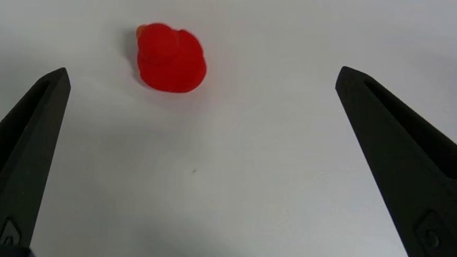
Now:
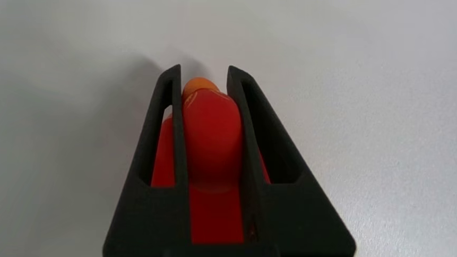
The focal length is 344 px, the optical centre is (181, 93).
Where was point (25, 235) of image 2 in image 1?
[71, 145]
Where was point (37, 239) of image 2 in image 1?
[78, 146]
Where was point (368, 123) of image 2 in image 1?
[267, 70]
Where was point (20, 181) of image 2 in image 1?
[67, 115]
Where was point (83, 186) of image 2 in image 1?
[104, 115]
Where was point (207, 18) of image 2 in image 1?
[172, 17]
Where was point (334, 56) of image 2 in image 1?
[246, 34]
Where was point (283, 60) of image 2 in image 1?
[217, 38]
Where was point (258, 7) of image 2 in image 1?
[202, 9]
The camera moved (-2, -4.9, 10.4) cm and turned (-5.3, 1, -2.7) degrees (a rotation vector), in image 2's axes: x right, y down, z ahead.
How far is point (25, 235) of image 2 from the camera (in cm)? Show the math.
Same point in image 1: (71, 145)
Lens distortion: small
Corrected for the turn = (71, 145) rotated by (5.3, -1, 2.7) degrees = (64, 108)
Parallax in y = 108 − 235 = -127 px
Pixels from centre = 108 − 93 = 15 px
Depth = (focal length × move down − pixels from centre × move ahead) ÷ parallax = (344 × (-4.9) − 15 × 10.4) ÷ (-127) = (-1685.6 − 156) ÷ (-127) = -1841.6 ÷ (-127) = 14.5 cm
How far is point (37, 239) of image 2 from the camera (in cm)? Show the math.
Same point in image 1: (78, 146)
Lens distortion: small
Corrected for the turn = (78, 146) rotated by (5.3, -1, 2.7) degrees = (71, 109)
Parallax in y = 109 − 239 = -130 px
Pixels from centre = 109 − 93 = 16 px
Depth = (focal length × move down − pixels from centre × move ahead) ÷ parallax = (344 × (-4.9) − 16 × 10.4) ÷ (-130) = (-1685.6 − 166.4) ÷ (-130) = -1852 ÷ (-130) = 14.2 cm
